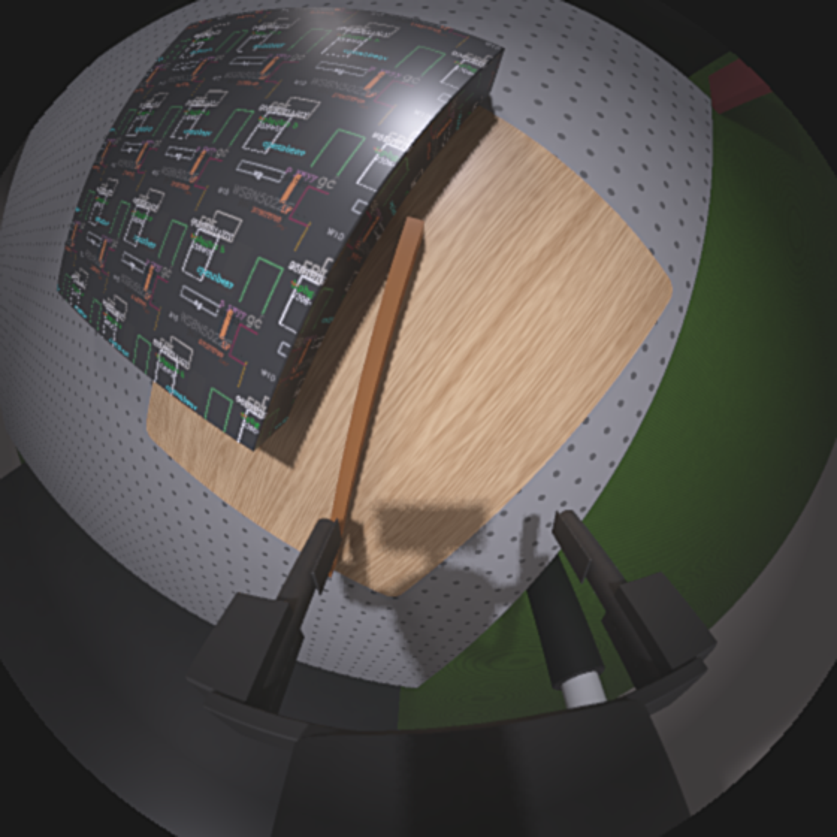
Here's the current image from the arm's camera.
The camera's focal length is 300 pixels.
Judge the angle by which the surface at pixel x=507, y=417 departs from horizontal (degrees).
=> Around 0 degrees
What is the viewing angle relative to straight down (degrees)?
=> Around 21 degrees
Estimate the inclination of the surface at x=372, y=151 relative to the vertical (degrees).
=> Around 90 degrees
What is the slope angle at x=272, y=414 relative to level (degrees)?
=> Around 89 degrees
